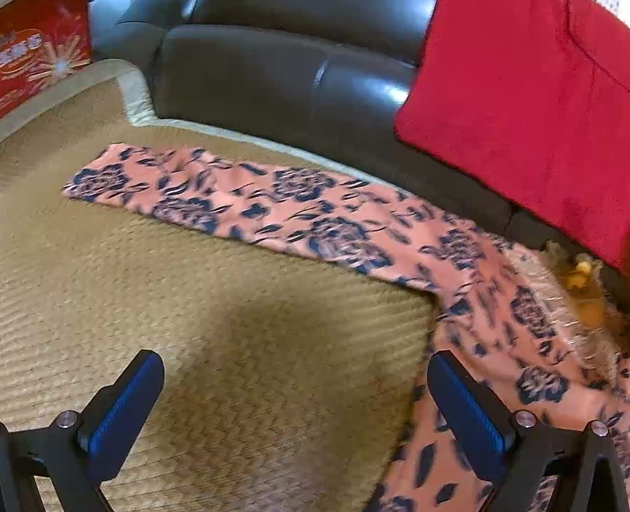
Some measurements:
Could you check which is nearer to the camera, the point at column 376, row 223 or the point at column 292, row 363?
The point at column 292, row 363
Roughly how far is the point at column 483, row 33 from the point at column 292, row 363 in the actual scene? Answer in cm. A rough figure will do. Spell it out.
Fifty-three centimetres
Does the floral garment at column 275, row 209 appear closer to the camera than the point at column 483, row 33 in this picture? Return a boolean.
True
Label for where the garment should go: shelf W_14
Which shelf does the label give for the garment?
Shelf W_14
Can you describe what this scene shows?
A pink garment with a dark floral print lies on a tan woven mat, with one sleeve stretched out to the left. Behind it are a shiny dark padded surface and a bright red cloth. Two gripper fingers with blue inner pads reach in from the bottom of the view.
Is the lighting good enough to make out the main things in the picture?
Yes, the scene is lit well enough to see the main things clearly.
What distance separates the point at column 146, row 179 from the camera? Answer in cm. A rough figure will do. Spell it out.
Twenty-eight centimetres
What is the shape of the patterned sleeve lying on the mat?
It is a long, narrow strip.
